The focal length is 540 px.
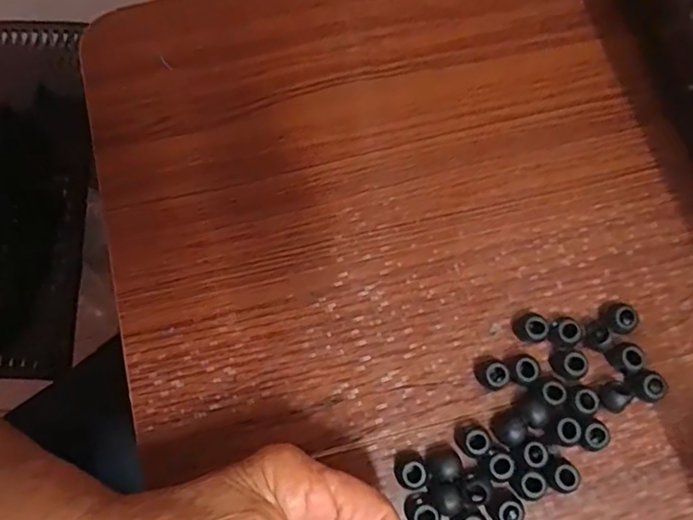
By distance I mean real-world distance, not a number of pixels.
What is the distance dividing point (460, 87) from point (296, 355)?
0.185 metres

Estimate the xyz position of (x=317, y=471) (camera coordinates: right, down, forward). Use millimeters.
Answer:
(-11, 82, 210)

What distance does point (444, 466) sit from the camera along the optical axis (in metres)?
0.261

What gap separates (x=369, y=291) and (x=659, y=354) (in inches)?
6.06

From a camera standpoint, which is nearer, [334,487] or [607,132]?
[334,487]

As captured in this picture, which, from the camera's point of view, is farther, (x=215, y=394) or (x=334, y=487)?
(x=215, y=394)

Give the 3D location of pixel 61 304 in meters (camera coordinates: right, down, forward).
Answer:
(-0.258, 0.040, 0.484)

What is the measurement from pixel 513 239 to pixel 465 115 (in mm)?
80

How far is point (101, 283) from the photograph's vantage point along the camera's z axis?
0.761 m

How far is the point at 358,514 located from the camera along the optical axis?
209 mm

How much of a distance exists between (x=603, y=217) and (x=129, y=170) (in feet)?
0.879

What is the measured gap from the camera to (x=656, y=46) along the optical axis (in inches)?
12.36

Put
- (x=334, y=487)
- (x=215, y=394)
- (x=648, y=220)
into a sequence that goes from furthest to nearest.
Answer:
1. (x=648, y=220)
2. (x=215, y=394)
3. (x=334, y=487)

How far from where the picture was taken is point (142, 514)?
19.5cm

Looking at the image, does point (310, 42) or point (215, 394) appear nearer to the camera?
point (215, 394)

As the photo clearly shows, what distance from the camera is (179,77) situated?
0.327 meters

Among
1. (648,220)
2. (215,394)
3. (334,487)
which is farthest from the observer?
(648,220)

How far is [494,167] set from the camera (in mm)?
315

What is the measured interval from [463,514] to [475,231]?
0.473ft

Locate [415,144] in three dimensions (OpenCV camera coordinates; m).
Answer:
(0.040, -0.067, 0.318)

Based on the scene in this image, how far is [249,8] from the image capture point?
1.106 feet

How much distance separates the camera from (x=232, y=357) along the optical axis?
0.927 feet

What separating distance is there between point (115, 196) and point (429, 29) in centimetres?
21.3
